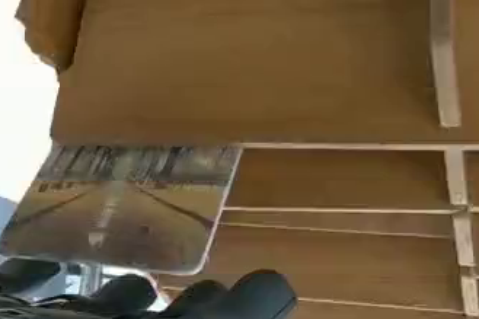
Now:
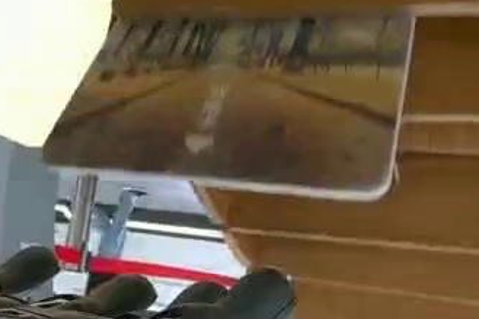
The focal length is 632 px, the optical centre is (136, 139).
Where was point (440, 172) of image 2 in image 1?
[314, 241]
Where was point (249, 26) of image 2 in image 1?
[139, 152]
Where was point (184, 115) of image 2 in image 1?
[89, 218]
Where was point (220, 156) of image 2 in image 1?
[106, 248]
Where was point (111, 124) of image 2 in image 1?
[42, 224]
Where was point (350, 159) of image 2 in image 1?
[182, 250]
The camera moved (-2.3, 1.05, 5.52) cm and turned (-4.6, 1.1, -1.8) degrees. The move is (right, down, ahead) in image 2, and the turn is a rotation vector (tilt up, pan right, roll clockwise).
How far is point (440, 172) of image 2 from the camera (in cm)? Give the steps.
In image 1: (314, 241)
Lens distortion: small
Without the rotation = (314, 241) rotated by (4.6, -1.1, 1.8) degrees = (297, 194)
Shift in x = 297 - 440 = -143 px
Pixels from centre = 297 - 136 = 161 px
Depth = (focal length * move right - pixels from centre * move ahead) / shift = (632 * (-2.3) - 161 * 5.52) / (-143) = (-1453.6 - 888.72) / (-143) = -2342.32 / (-143) = 16.4 cm
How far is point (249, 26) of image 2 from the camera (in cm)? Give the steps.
In image 1: (139, 152)
Lens distortion: small
Without the rotation = (139, 152) rotated by (4.6, -1.1, 1.8) degrees = (127, 101)
Shift in x = 127 - 249 = -122 px
Pixels from centre = 127 - 136 = -9 px
Depth = (focal length * move right - pixels from centre * move ahead) / shift = (632 * (-2.3) - (-9) * 5.52) / (-122) = (-1453.6 - (-49.68)) / (-122) = -1403.92 / (-122) = 11.5 cm
